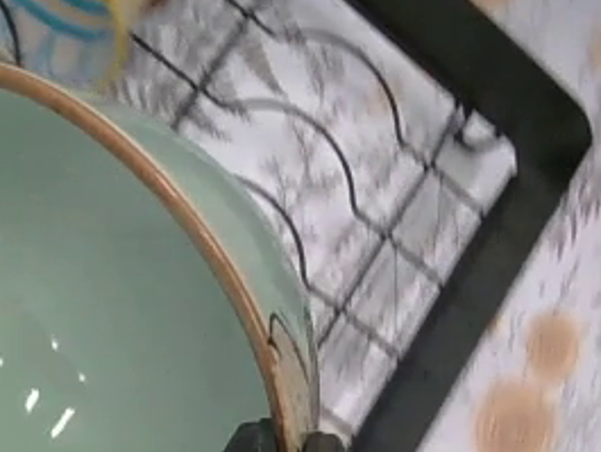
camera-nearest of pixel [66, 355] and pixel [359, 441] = pixel [66, 355]
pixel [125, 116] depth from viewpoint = 15.0 cm
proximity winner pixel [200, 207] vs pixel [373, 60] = pixel [200, 207]
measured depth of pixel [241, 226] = 15.4 cm
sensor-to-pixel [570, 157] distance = 33.9 cm
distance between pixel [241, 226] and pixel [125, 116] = 2.6 cm
